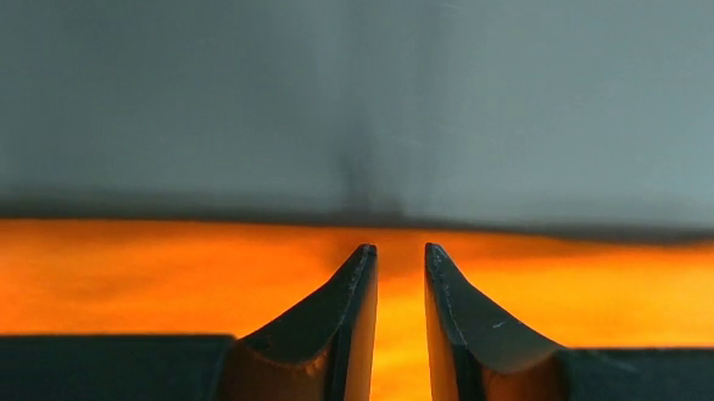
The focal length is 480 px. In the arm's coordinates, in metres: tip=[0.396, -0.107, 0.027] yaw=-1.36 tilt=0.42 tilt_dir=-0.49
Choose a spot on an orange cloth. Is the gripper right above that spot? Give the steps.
Orange cloth: at (74, 276)
Where the gripper would land: (389, 234)
Gap right in the image ~ -0.094 m
Gap up in the image ~ 0.005 m, ignoring height (the point only appears below the landing spot because of the viewpoint)
Image right, in the arm's axes = (cos(yaw), sin(yaw)) = (cos(-1.36), sin(-1.36)) = (0.209, -0.978)
Image up, in the arm's axes = (-sin(yaw), cos(yaw)) = (0.978, 0.209)
Move = gap right * image right + gap up * image up = -0.094 * (0.209, -0.978) + 0.005 * (0.978, 0.209) = (-0.015, 0.093) m
New position = tip + move = (0.396, -0.107) + (-0.015, 0.093) = (0.381, -0.014) m
Distance to move = sqrt((-0.015)**2 + 0.093**2) = 0.094 m
Lined up (within 0.02 m)? 0.094 >= 0.02, so no
